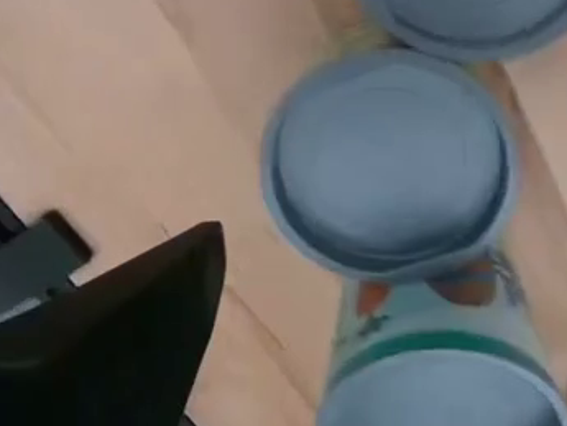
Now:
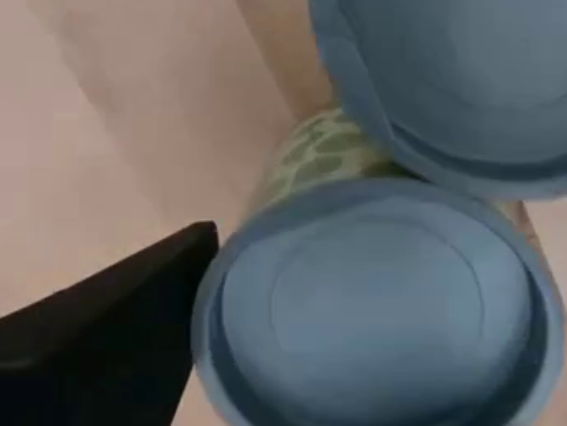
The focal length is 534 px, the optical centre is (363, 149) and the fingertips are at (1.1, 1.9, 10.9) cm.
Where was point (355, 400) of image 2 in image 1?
[374, 226]
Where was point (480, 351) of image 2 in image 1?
[464, 187]
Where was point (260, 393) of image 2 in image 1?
[306, 221]
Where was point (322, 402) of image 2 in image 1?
[351, 227]
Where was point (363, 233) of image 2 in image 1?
[377, 95]
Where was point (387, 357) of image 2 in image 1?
[396, 193]
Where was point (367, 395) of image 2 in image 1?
[383, 222]
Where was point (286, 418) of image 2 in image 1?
[326, 239]
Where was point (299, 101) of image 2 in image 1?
[333, 23]
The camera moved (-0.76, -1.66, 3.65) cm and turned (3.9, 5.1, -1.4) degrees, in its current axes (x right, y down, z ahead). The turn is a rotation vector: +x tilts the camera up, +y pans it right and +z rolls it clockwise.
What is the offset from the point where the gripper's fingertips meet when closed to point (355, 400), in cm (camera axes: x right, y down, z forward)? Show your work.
Match in image 1: (374, 226)
Lens distortion: small
With the camera's turn undone = (374, 226) rotated by (-3.9, -5.1, 1.4) degrees = (324, 263)
Shift in y = 263 - 400 = -137 px
Pixels from centre = 263 - 149 = 114 px
Depth = (focal length × move down - pixels from centre × move ahead) / shift = (534 × (-1.66) - 114 × 3.65) / (-137) = (-886.44 - 416.1) / (-137) = -1302.54 / (-137) = 9.5 cm
Right of the camera = (x - centre x) × depth / focal length = (355 - 363) × 9.5 / 534 = -0.1 cm
Down from the camera = (y - centre y) × depth / focal length = (400 - 149) × 9.5 / 534 = 4.5 cm
Offset = (right, down, depth) - fingertips = (-0.1, 4.5, 9.5) - (1.1, 1.9, 10.9) = (-1.2, 2.6, -1.4) cm
Between the fingers? no
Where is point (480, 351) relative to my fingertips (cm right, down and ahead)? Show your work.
Match in image 1: (464, 187)
Lens distortion: small
With the camera's turn undone = (464, 187) rotated by (-3.9, -5.1, 1.4) degrees = (415, 225)
Shift in y = 225 - 351 = -126 px
Pixels from centre = 225 - 149 = 76 px
Depth = (focal length × move down - pixels from centre × move ahead) / shift = (534 × (-1.66) - 76 × 3.65) / (-126) = (-886.44 - 277.4) / (-126) = -1163.84 / (-126) = 9.2 cm
Right of the camera = (x - centre x) × depth / focal length = (480 - 363) × 9.2 / 534 = 2.0 cm
Down from the camera = (y - centre y) × depth / focal length = (351 - 149) × 9.2 / 534 = 3.5 cm
Offset = (right, down, depth) - fingertips = (2.0, 3.5, 9.2) - (1.1, 1.9, 10.9) = (0.9, 1.6, -1.7) cm
Between the fingers? yes
